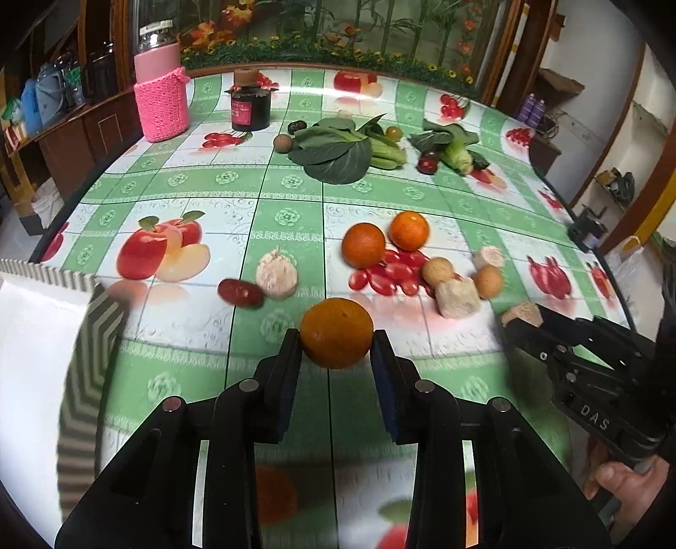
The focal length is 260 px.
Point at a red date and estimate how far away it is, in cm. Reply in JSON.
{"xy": [240, 292], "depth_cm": 14.6}
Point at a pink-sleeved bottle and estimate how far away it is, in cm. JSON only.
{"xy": [161, 93], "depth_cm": 22.3}
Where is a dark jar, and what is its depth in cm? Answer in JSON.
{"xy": [250, 106], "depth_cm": 27.8}
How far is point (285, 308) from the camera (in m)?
0.162
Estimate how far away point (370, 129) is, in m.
0.290
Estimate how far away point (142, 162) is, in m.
0.246
